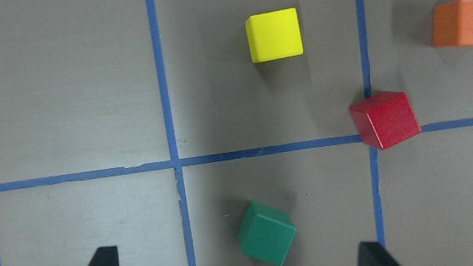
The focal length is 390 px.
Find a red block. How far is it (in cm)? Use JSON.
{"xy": [383, 118], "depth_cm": 44.6}
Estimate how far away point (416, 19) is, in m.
0.49
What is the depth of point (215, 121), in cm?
49.0
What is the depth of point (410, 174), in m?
0.50
